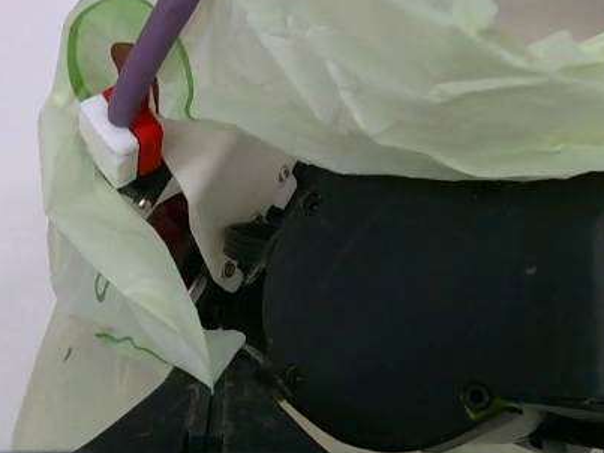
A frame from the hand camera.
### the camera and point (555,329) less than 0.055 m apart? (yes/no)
No

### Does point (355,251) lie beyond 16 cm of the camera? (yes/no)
No

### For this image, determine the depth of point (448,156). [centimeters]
11.8 cm

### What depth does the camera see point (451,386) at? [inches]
4.0 in

